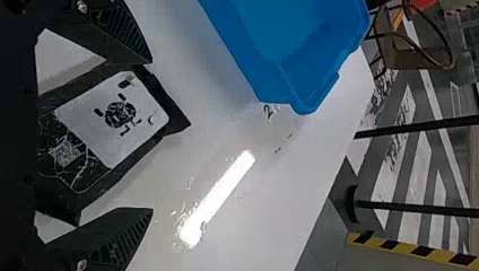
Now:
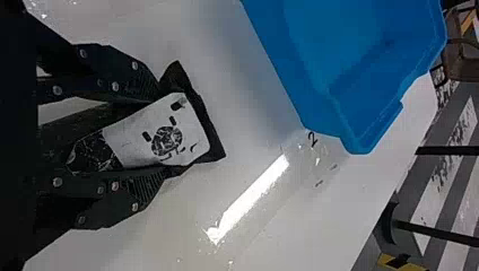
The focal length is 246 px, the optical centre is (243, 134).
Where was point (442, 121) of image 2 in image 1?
[387, 108]
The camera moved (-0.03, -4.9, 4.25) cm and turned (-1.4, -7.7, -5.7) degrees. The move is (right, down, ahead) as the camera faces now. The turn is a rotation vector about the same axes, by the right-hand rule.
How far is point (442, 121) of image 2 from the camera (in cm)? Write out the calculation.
Match in image 1: (387, 108)
Lens distortion: small
Without the rotation = (387, 108) rotated by (1.4, 7.7, 5.7) degrees = (438, 117)
Shift in x = 438 - 442 = -4 px, too small to triangulate
Depth ≈ 230.2 cm
